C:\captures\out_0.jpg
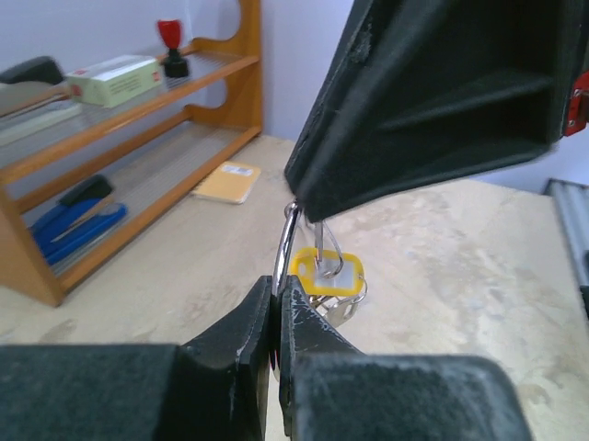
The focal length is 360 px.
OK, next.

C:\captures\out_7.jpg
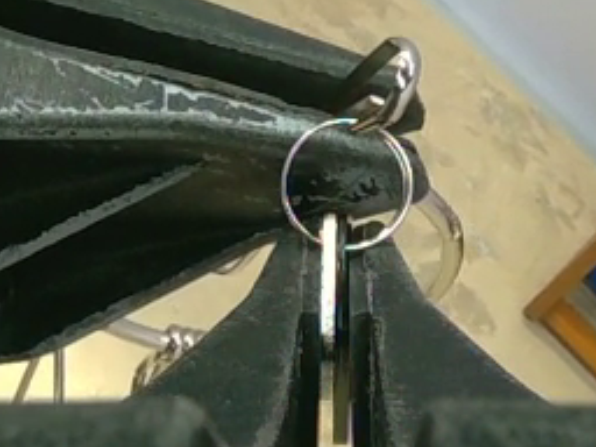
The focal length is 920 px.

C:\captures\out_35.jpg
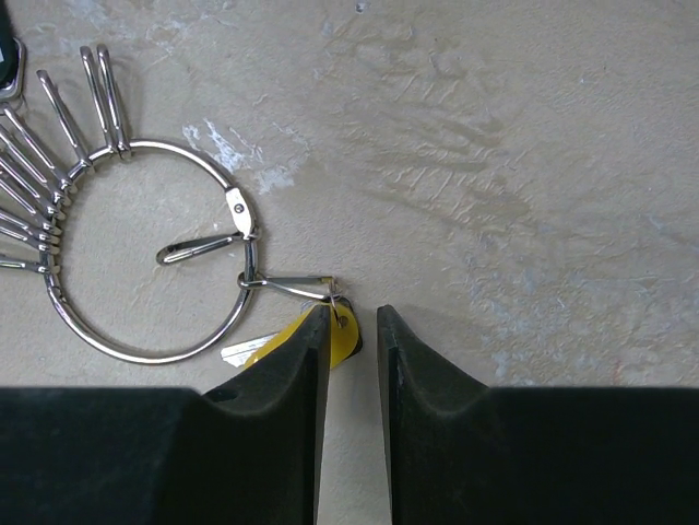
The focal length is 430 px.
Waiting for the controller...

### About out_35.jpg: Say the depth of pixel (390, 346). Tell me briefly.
10.4 cm, roughly.

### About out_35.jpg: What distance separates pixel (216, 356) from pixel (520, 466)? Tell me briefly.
~14.8 cm

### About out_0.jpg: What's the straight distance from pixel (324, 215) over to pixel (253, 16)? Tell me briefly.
Close to 59.6 cm.

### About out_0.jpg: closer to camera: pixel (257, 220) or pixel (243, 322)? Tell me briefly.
That's pixel (243, 322).

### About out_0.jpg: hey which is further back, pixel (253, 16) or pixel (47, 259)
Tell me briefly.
Pixel (253, 16) is deeper.

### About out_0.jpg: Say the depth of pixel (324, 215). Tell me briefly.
Depth: 12.0 cm.

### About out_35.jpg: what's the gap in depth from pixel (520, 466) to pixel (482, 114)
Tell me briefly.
Around 12.0 cm deeper.

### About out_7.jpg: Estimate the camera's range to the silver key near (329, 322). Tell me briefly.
The depth is 10.9 cm.

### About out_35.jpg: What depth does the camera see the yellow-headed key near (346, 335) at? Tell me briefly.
Depth: 15.4 cm.

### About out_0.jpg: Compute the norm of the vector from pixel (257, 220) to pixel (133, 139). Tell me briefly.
I'd say 32.0 cm.

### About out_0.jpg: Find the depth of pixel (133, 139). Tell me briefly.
Pixel (133, 139) sits about 65.9 cm away.

